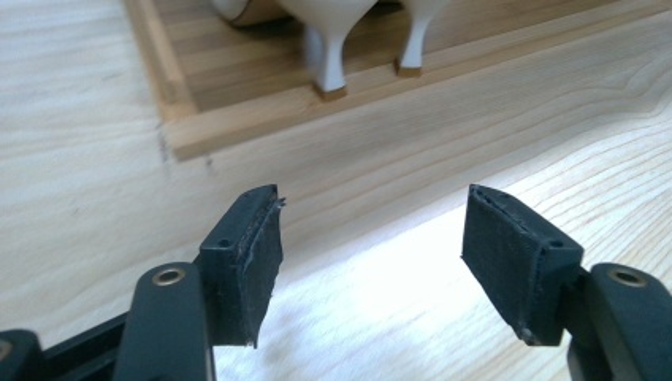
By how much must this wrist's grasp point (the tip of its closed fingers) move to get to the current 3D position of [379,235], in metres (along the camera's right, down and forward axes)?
(0.011, 0.014, 0.049)

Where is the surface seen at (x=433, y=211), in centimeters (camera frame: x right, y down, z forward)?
(4.9, 1.1, 17.3)

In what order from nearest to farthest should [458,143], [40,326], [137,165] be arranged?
[40,326] → [137,165] → [458,143]

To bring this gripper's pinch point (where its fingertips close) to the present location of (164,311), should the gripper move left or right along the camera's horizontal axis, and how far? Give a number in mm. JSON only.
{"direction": "left", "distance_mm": 38}

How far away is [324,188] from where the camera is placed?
0.580 feet

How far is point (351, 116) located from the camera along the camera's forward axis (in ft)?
0.684

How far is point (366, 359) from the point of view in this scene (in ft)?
0.432

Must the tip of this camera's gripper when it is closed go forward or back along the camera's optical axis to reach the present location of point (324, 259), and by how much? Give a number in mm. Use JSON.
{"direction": "forward", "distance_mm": 41}

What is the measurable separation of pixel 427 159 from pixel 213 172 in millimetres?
116

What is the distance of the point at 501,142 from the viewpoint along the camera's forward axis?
20.6 cm

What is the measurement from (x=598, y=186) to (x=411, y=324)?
139 millimetres

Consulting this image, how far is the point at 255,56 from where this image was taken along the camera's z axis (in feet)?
0.751

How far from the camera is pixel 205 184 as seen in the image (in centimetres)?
17.3

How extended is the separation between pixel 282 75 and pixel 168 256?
0.425 feet

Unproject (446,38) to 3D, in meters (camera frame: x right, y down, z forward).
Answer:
(0.083, -0.115, 0.260)

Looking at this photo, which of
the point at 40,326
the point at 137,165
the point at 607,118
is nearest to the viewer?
the point at 40,326

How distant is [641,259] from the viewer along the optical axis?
0.165 m

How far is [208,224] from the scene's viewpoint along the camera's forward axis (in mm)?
160

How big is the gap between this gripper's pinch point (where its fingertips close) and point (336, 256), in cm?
4.8

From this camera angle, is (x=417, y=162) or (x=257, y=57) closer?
(x=417, y=162)

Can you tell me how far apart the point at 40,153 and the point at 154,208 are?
0.242ft

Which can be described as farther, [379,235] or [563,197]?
[563,197]

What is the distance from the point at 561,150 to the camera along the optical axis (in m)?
0.206

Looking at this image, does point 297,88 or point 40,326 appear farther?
point 297,88

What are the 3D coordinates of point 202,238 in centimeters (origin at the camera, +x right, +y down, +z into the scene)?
(-6.1, 2.2, 15.6)

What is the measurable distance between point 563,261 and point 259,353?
0.354 feet

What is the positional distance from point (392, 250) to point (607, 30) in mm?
296
